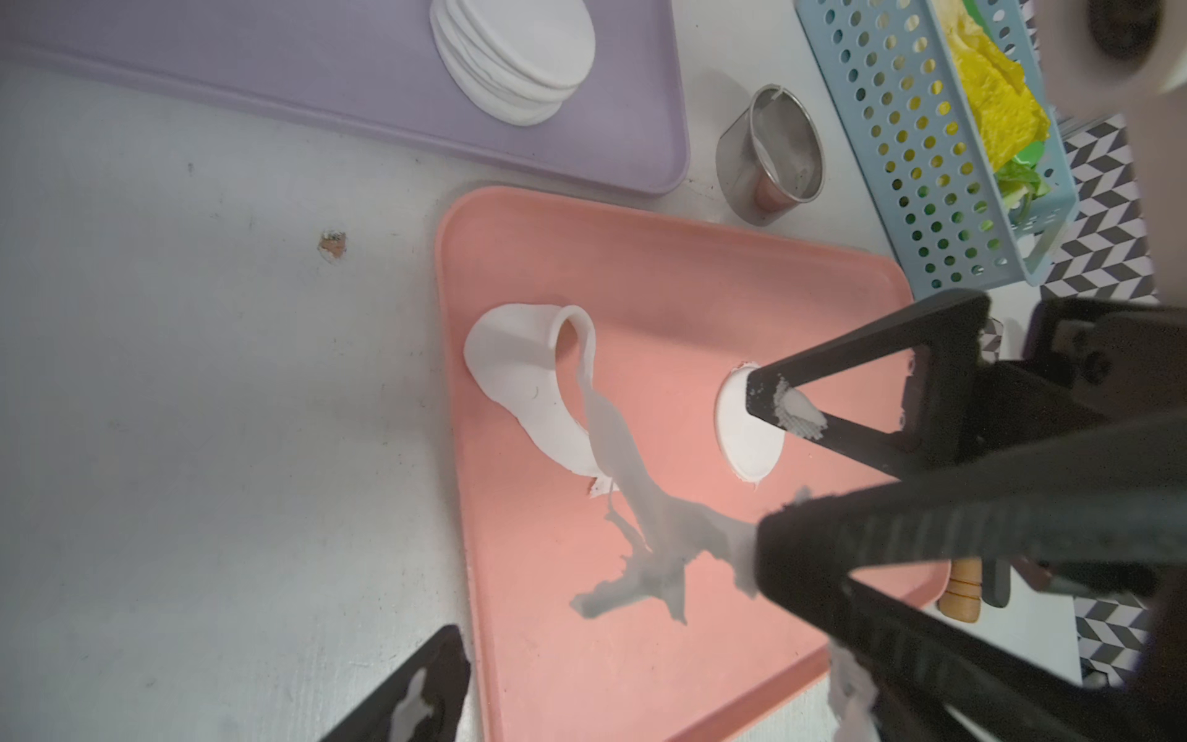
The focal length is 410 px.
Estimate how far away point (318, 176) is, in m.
0.176
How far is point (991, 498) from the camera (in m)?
0.063
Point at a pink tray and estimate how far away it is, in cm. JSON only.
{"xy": [641, 289], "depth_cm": 25.1}
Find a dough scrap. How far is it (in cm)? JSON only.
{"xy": [514, 378], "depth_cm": 20.3}
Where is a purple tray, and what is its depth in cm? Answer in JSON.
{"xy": [258, 85], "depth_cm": 16.8}
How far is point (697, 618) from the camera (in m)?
0.241
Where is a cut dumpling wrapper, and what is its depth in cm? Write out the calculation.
Pixel: (746, 449)
Edges: (728, 376), (766, 476)
Span in the image = √((766 - 728)² + (476 - 376)²) = 107 px
Physical span ≈ 6.7 cm
Depth = focal length · physical span / span in the image = 410 · 6.7 / 107 = 25.7 cm
